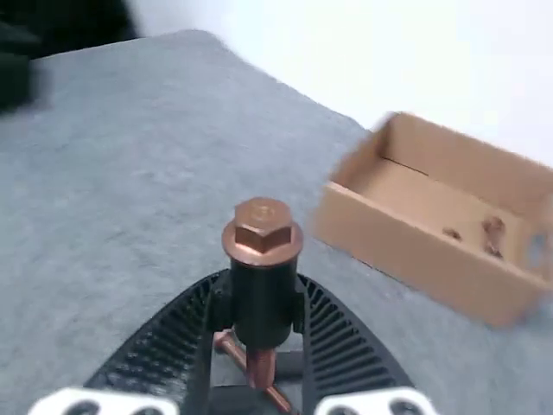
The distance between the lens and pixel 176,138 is 46.2 centimetres.
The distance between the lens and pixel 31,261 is 31.9 centimetres.
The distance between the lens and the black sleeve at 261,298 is 11.3 centimetres.
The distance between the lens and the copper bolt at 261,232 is 9.9 centimetres.
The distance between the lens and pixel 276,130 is 50.3 centimetres.
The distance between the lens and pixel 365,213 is 33.7 centimetres.
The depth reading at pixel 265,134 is 49.5 centimetres.
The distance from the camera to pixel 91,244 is 33.8 centimetres.
